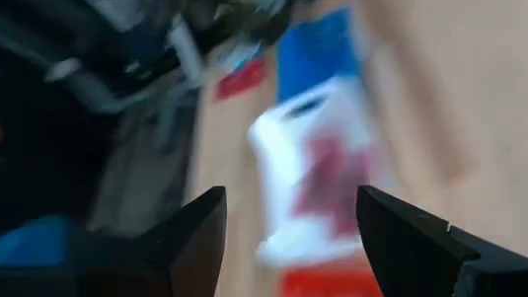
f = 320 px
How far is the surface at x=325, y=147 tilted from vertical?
86 degrees
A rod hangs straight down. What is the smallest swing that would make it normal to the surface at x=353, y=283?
43 degrees
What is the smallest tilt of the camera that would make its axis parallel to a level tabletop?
47 degrees
